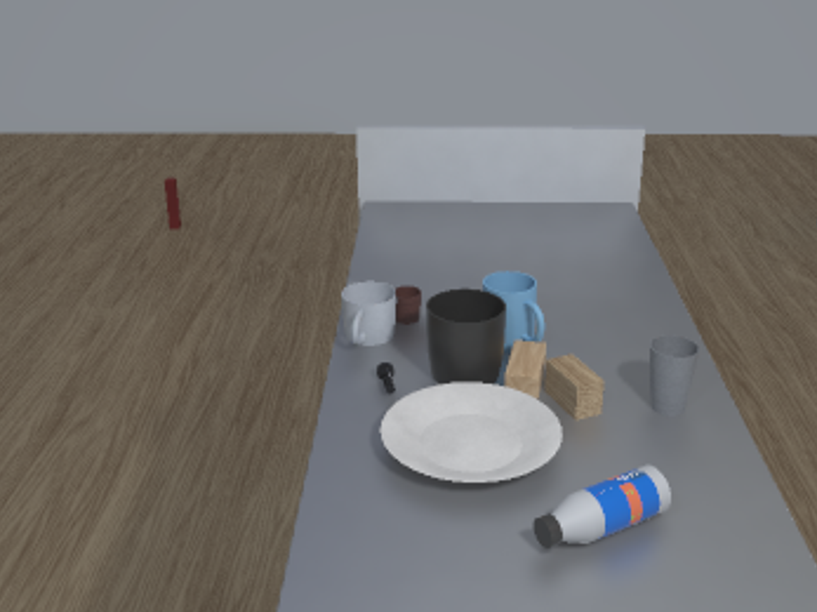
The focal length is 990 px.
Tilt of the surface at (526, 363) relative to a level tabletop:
1 degree
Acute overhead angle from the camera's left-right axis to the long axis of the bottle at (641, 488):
29 degrees
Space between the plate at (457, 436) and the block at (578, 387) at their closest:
0.034 meters
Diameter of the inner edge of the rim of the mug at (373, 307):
0.073 meters
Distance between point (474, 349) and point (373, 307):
0.179 meters
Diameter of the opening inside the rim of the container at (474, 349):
0.095 meters
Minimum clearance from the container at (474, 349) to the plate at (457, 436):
0.014 meters
